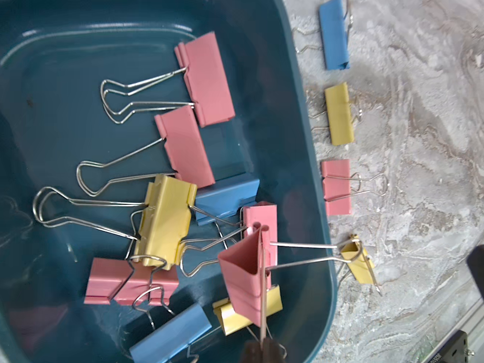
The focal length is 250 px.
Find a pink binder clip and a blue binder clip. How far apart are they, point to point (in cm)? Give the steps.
Pink binder clip: pixel (197, 55), depth ≈ 15.5 cm
Blue binder clip: pixel (180, 332), depth ≈ 16.9 cm
Offset in the image plane ≈ 17.1 cm
Depth offset = 16.9 - 15.5 = 1.4 cm
Total distance = √(offset in the image plane² + depth offset²) = √(17.1² + 1.4²) = 17.2 cm
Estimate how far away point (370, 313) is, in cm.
30.6
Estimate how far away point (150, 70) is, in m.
0.157
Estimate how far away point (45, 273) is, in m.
0.133
